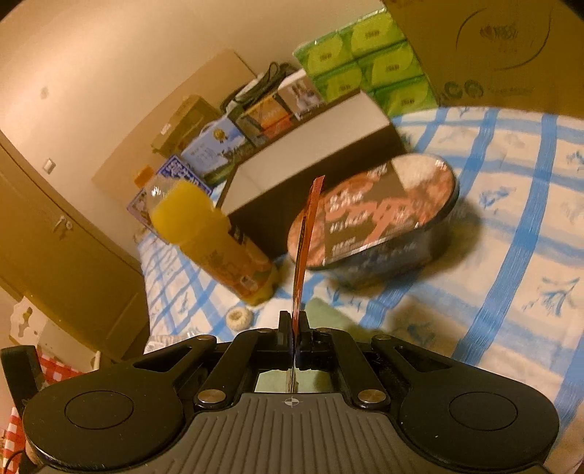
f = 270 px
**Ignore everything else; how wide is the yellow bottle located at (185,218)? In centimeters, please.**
8.0 centimeters

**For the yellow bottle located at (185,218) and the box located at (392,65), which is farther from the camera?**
the box

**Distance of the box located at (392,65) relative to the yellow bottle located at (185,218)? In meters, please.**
0.509 meters

